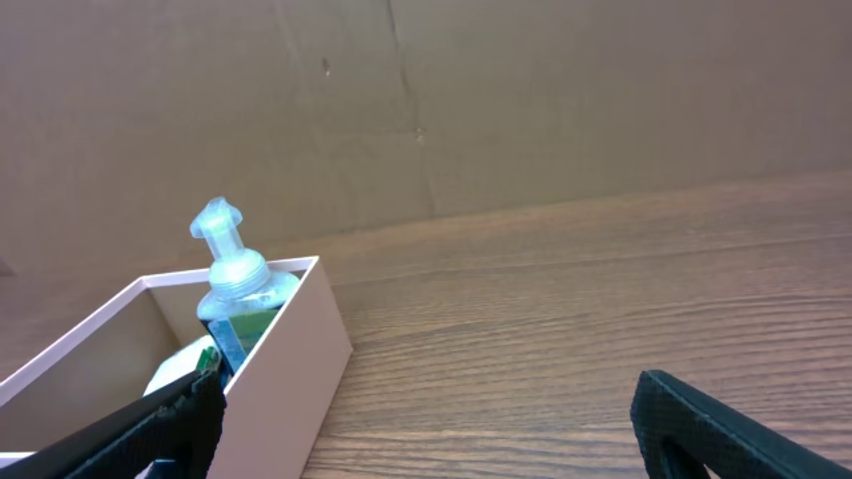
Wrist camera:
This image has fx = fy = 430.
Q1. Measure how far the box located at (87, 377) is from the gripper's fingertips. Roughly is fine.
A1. The fingertips are 379mm from the box located at (87, 377).

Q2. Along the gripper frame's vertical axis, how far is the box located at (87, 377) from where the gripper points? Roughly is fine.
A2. The up/down offset of the box located at (87, 377) from the tool axis, in the tool frame, is 176mm down.

